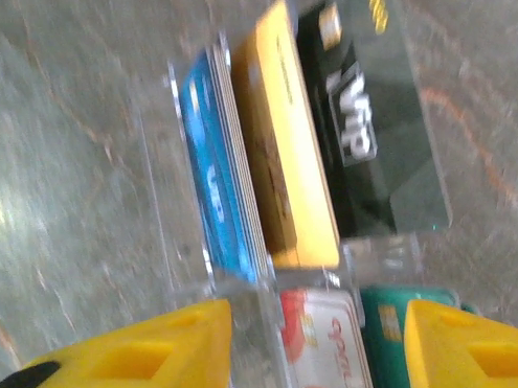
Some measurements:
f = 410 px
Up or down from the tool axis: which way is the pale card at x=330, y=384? down
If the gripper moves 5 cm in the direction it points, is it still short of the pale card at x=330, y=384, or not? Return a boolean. false
